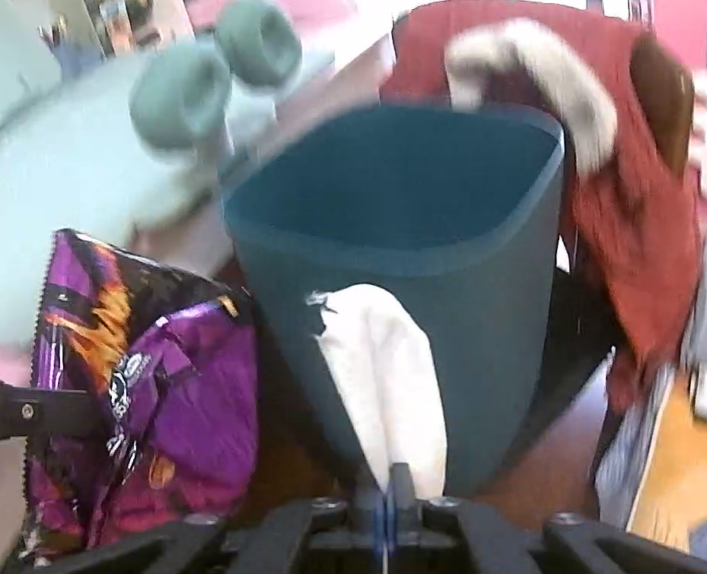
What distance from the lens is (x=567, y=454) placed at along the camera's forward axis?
38.17 inches

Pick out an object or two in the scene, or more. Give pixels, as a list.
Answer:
- dark teal waste bin (419, 261)
- crumpled white tissue (388, 373)

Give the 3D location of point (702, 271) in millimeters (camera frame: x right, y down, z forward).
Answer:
(408, -27, 575)

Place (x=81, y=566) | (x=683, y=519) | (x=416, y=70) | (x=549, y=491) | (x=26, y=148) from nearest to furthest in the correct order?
(x=81, y=566) → (x=683, y=519) → (x=26, y=148) → (x=416, y=70) → (x=549, y=491)

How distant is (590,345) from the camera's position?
611 millimetres

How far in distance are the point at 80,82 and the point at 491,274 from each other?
642 mm

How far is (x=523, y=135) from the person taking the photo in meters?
0.44

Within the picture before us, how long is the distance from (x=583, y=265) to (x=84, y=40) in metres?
0.82

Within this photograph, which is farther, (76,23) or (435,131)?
(76,23)

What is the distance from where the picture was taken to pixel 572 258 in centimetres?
66.0

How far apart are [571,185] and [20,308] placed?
535 mm

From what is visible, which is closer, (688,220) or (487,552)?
(487,552)

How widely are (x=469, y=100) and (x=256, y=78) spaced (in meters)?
0.34

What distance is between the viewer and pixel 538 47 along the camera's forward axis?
1.737 ft

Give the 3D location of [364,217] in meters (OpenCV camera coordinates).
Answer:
(0.010, -0.068, 0.551)

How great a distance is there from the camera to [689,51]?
544mm

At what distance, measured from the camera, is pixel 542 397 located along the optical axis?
1.836 feet

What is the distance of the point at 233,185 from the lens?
417 millimetres
